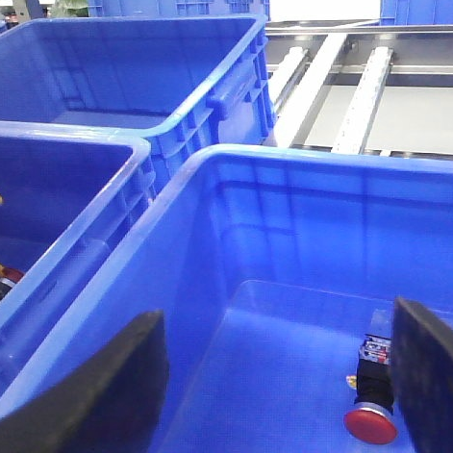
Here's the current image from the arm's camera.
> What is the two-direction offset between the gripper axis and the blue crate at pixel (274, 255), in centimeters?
right by 0.3 cm; down by 11.9 cm
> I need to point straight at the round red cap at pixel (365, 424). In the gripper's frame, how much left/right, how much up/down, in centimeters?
right by 6.4 cm; down by 18.2 cm
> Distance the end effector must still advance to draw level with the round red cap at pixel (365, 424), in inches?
roughly 6.2 in
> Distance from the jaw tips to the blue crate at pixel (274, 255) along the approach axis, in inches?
roughly 11.6 in
